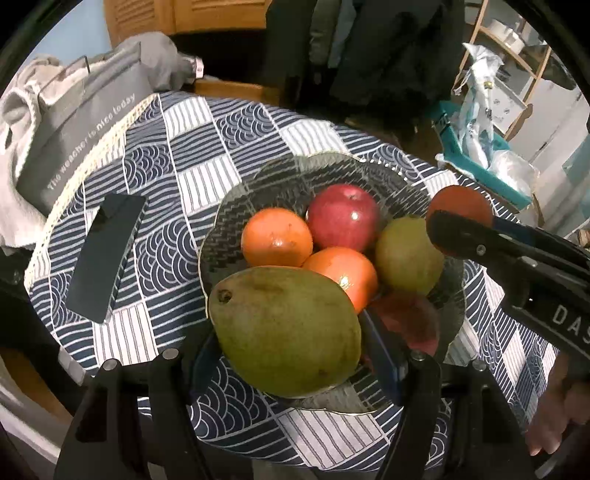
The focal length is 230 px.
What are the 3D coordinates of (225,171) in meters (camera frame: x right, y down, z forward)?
(-0.084, -0.094, 0.257)

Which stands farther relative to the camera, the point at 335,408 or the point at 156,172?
the point at 156,172

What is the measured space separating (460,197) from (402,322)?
0.297ft

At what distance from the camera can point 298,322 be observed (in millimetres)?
82

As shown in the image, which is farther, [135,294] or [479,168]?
[479,168]

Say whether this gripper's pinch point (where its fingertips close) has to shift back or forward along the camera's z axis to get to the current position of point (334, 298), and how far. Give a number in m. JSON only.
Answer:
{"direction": "back", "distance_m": 0.039}

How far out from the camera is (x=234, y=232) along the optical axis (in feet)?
0.679

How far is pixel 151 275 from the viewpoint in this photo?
0.200 m

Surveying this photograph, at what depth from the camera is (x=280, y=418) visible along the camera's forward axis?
6.05 inches

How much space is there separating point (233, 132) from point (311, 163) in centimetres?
12.0

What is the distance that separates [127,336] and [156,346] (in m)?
0.036

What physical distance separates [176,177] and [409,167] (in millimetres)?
310

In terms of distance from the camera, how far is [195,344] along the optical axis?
0.078 meters

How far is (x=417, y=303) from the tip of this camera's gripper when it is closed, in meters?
0.094

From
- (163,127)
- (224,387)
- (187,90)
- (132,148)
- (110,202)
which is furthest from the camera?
(187,90)

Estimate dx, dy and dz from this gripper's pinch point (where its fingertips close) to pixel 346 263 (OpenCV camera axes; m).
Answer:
(0.040, -0.024, 0.035)

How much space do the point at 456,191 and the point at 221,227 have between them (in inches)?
7.17

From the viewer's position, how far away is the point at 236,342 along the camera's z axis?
0.270 ft

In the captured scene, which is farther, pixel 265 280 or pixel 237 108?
pixel 237 108

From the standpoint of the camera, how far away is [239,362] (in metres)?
0.083

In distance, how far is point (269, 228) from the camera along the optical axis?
0.181m

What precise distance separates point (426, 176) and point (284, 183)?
0.194 m

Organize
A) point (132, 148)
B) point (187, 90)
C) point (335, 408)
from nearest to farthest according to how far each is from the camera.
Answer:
point (335, 408), point (132, 148), point (187, 90)

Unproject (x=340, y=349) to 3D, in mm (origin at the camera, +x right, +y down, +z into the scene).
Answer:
(19, 41, 84)

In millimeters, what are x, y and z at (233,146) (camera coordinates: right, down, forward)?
(-79, -136, 271)

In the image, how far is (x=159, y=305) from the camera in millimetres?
189

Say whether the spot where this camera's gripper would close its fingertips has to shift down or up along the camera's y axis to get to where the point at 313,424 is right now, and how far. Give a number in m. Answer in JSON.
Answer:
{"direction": "down", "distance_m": 0.117}
